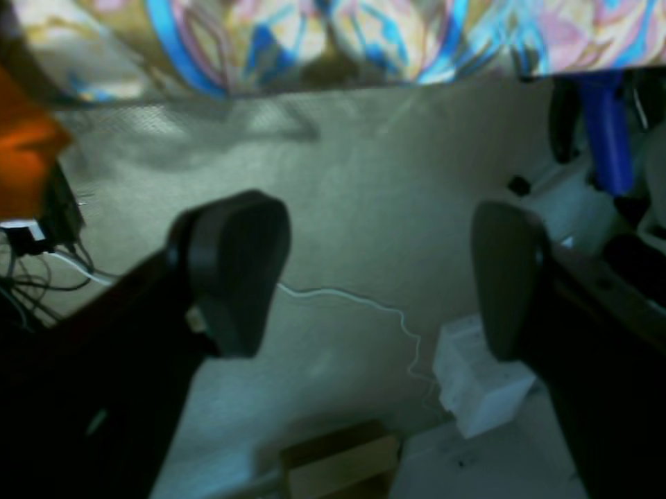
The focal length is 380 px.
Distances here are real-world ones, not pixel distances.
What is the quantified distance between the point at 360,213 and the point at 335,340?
53.5cm

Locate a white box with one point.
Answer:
[477,381]

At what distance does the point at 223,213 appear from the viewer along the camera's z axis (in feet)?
0.266

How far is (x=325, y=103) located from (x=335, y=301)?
643 millimetres

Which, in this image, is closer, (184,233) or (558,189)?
(184,233)

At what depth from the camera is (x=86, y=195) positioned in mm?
839

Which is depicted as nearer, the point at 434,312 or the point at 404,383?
the point at 434,312

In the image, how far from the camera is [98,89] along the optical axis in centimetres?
9.6

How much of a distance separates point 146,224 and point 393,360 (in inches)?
43.83

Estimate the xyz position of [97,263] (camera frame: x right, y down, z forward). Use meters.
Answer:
(-0.546, 0.032, 0.935)

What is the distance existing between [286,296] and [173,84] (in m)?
1.108

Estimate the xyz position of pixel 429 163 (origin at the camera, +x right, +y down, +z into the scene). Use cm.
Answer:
(28.1, -24.9, 107.4)

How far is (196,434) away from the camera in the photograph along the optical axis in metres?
1.440

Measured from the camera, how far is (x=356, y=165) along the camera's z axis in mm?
1002

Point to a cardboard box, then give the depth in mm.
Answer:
(339,458), 1710 mm

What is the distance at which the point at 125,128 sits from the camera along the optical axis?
78.8 cm

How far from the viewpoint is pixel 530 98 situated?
104.9cm

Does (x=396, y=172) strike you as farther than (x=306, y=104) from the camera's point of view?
Yes

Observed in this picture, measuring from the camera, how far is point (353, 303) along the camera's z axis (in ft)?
4.305
